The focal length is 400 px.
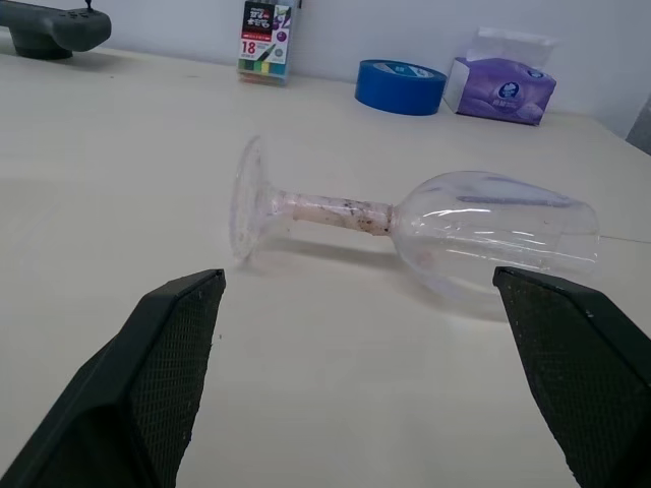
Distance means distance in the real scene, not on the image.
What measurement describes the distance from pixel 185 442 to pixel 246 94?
19.34 inches

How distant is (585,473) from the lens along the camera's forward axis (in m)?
0.069

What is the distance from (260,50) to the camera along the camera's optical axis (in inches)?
21.01

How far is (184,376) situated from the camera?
75mm

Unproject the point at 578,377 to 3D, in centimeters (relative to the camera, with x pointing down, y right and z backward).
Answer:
(2.4, 4.7, -7.2)

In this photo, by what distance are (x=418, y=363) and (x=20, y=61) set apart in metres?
0.595

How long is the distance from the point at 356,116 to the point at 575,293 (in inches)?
17.34

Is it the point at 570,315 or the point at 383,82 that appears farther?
the point at 383,82

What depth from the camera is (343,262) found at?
22.5 centimetres

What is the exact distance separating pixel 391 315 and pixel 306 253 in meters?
0.060

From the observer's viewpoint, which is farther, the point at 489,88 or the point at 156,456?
the point at 489,88

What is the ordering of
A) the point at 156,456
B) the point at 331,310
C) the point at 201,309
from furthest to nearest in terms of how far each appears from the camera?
the point at 331,310, the point at 201,309, the point at 156,456

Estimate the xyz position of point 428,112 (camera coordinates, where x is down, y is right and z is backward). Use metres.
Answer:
(-0.175, 0.143, -0.532)

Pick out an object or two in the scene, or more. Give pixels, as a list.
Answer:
- wine glass (427,229)

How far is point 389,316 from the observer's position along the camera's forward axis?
0.648ft

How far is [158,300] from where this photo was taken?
75 millimetres

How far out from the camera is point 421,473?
0.132 m

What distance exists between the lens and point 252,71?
0.540m
